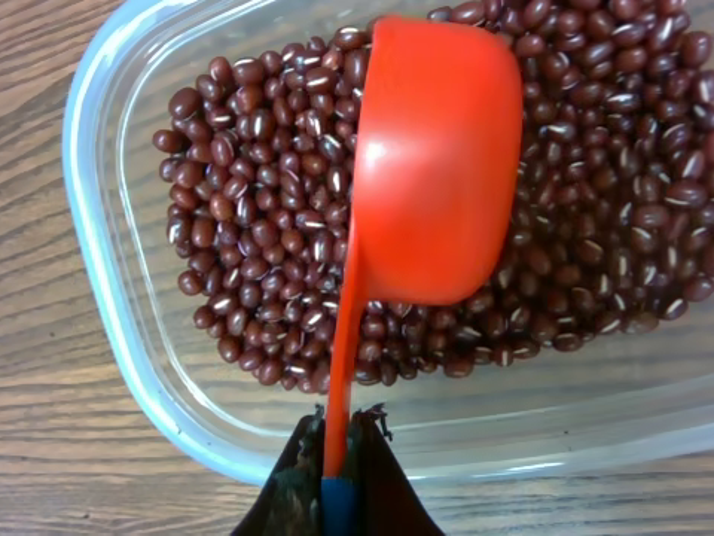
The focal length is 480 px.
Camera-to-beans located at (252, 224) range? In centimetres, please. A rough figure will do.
13
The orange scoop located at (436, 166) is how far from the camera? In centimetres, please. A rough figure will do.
9
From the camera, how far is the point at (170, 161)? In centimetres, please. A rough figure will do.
13
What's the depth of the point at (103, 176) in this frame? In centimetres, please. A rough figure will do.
11
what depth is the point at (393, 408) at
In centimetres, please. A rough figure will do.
18
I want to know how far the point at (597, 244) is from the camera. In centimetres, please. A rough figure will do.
12
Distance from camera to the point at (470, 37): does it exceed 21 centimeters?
no
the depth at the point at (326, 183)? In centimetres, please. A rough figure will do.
12
